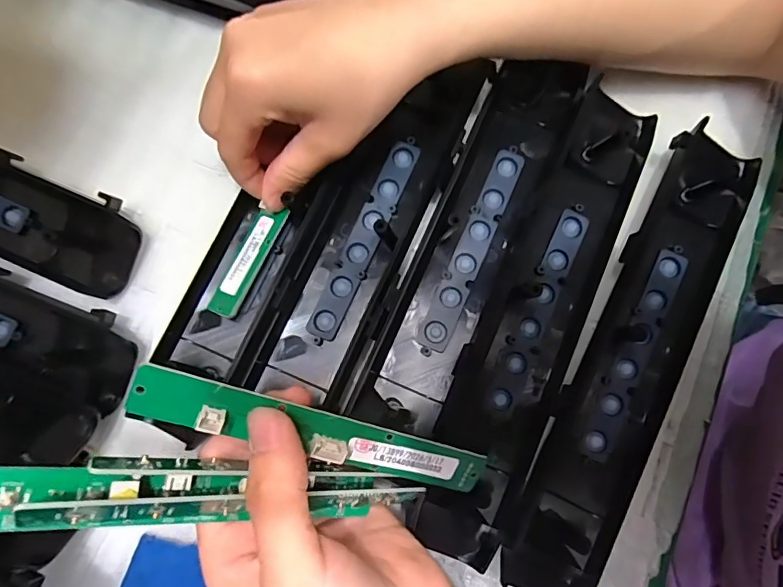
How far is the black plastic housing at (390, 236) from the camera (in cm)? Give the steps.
Edges: (476, 61), (322, 408)
Physical span ~ 21.8 cm
Span in pixels = sqrt((476 - 322)**2 + (408 - 61)**2) = 380 px
Focal length ~ 490 px
Depth = focal length * physical span / span in pixels = 490 * 21.8 / 380 = 28.1 cm
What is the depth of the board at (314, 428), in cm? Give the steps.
Edges: (130, 387), (480, 475)
Physical span ~ 13.7 cm
Span in pixels = sqrt((480 - 130)**2 + (475 - 387)**2) = 361 px
Depth = focal length * physical span / span in pixels = 490 * 13.7 / 361 = 18.6 cm
